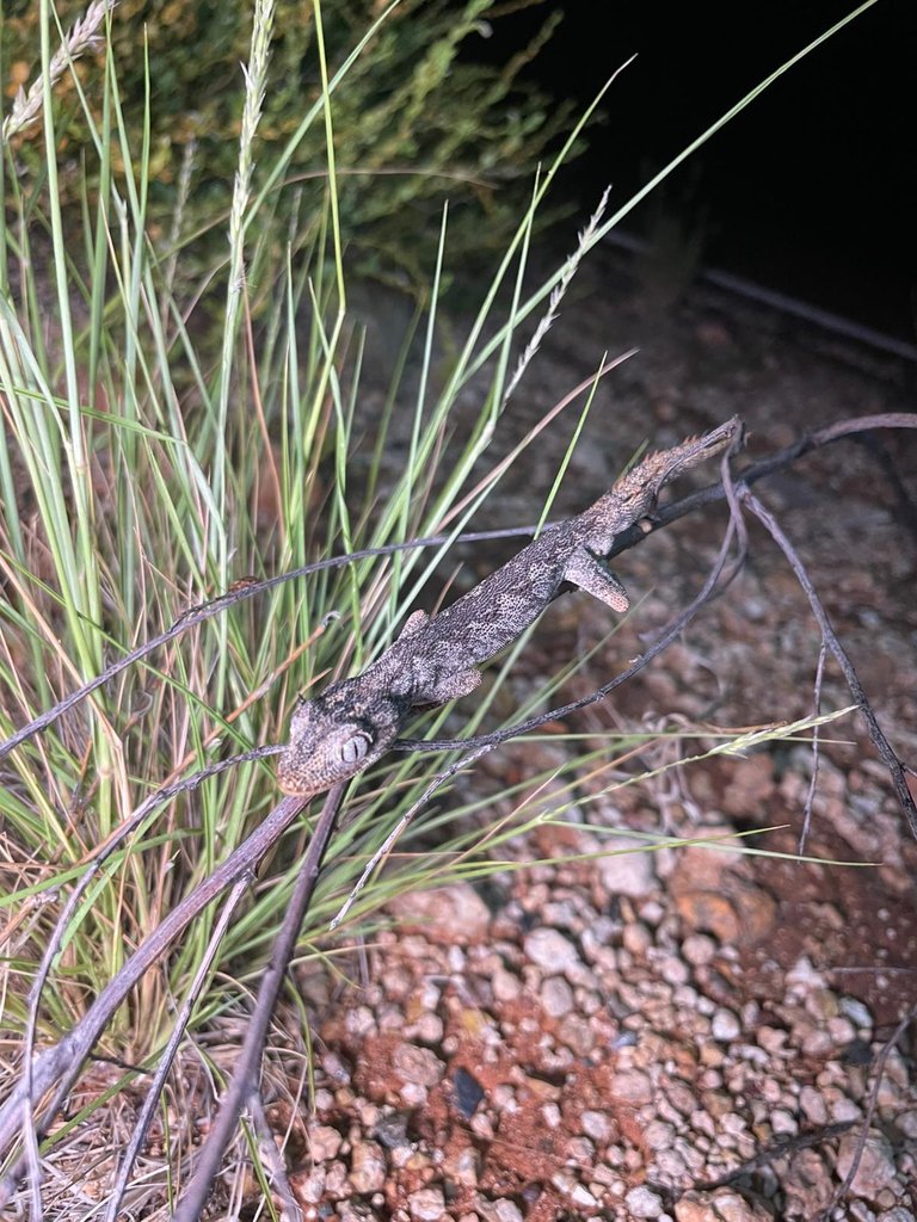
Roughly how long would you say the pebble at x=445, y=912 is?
I'd guess 3.0 cm.
